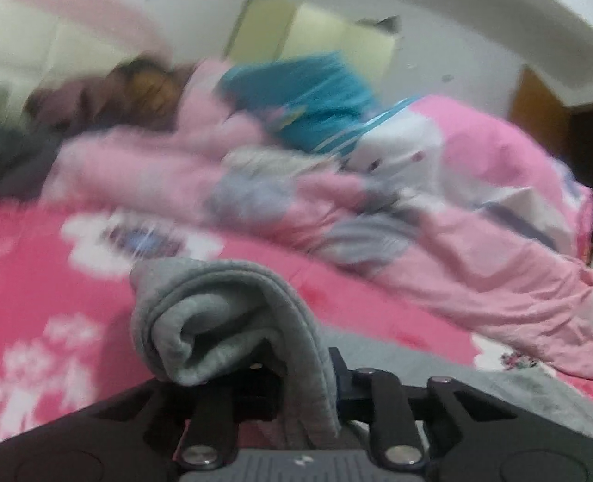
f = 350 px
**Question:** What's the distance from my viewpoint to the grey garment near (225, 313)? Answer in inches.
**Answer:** Approx. 3.3in

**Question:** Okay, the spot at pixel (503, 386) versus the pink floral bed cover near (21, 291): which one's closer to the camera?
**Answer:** The pink floral bed cover near (21, 291)

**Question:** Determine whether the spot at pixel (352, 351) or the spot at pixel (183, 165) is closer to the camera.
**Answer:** The spot at pixel (352, 351)

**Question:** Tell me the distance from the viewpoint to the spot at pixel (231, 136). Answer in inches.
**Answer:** Approx. 29.4in

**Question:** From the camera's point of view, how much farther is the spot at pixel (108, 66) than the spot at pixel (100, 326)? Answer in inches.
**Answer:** Approx. 30.0in

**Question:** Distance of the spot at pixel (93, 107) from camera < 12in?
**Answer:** No

